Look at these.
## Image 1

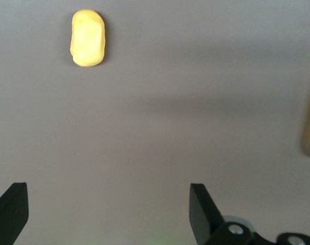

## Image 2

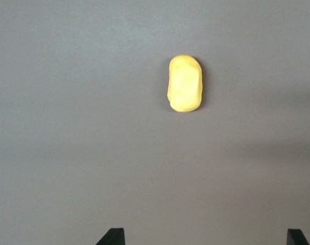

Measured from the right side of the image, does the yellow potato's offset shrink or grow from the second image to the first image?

grow

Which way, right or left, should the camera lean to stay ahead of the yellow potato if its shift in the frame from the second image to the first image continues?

left

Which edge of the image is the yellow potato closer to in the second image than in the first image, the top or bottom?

bottom

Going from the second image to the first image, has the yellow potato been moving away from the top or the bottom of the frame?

the bottom

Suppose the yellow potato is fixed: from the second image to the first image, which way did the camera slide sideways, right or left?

right

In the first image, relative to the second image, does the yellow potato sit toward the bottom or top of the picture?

top

